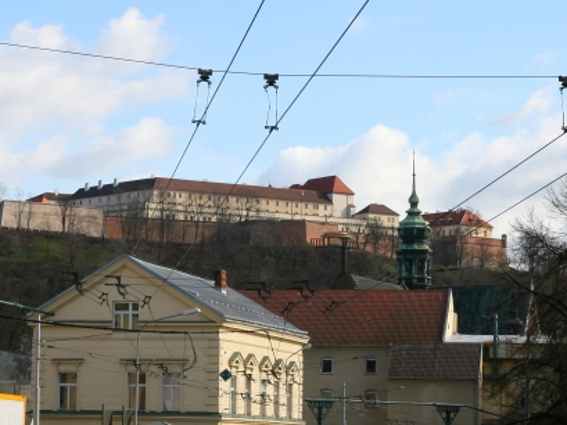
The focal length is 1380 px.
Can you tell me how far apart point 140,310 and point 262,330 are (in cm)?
710

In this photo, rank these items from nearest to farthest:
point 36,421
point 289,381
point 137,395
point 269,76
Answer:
1. point 269,76
2. point 36,421
3. point 137,395
4. point 289,381

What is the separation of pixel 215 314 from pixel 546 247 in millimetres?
23766

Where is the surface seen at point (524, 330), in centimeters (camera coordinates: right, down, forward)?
(916, 450, 5331)

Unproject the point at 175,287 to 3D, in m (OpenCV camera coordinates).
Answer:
(-5.31, 3.68, 67.59)

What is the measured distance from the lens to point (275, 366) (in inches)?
2896

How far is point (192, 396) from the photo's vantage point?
66.9 m

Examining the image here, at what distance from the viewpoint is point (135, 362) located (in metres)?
67.8

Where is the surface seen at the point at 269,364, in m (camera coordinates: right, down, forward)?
(-0.73, 8.09, 73.22)

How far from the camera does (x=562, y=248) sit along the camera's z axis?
152 feet

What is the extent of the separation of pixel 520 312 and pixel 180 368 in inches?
654

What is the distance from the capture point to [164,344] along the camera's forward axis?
222 feet

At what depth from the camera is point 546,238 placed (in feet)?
155

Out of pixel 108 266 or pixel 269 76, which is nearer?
pixel 269 76

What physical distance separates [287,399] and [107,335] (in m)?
12.2

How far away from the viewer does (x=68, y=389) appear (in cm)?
6898

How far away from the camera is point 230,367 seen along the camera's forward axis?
2682 inches

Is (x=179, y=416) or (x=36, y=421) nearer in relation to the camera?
(x=36, y=421)

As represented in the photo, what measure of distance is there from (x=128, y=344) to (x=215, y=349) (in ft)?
15.3

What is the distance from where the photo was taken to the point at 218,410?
66476 mm

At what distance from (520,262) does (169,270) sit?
79.7ft

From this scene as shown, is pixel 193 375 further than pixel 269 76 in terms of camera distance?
Yes

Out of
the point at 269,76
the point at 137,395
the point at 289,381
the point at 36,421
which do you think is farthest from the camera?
the point at 289,381
